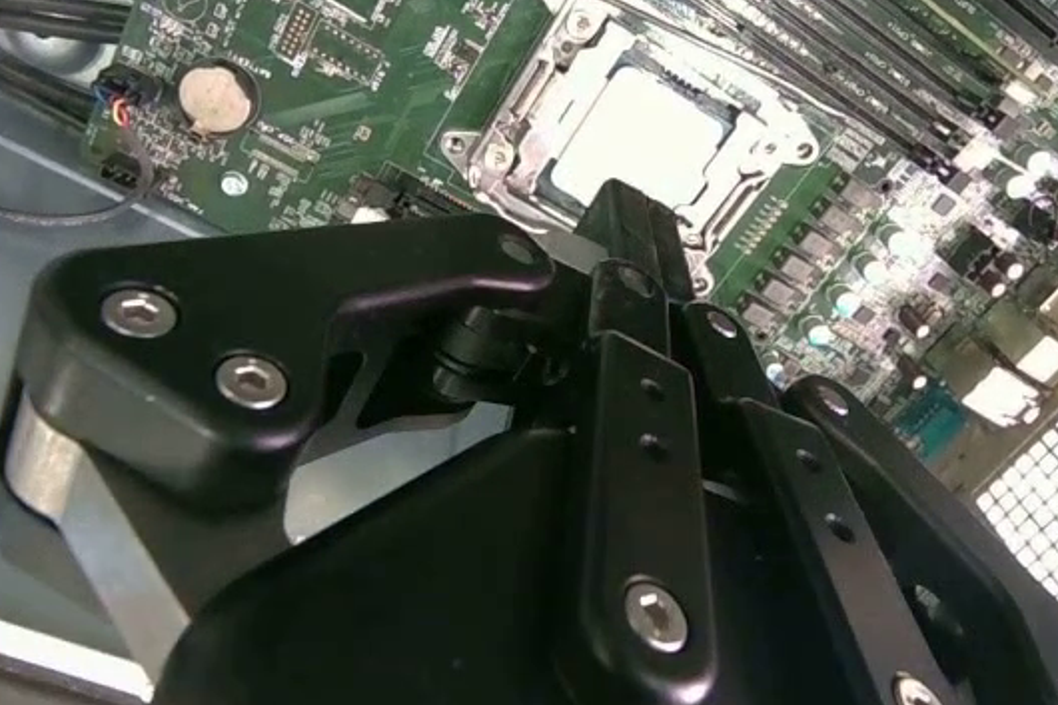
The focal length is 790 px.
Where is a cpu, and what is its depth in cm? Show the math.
Position in the image: (641, 140)
Edges: (585, 118), (697, 191)
Size in the image = sqrt((697 - 585)^2 + (191 - 118)^2) = 134 px
True size: about 4.3 cm
Distance = focal length * true size / size in the image = 790 * 4.3 / 134 = 25.4 cm
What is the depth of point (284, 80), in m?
0.23
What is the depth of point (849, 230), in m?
0.27
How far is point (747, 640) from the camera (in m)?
0.07
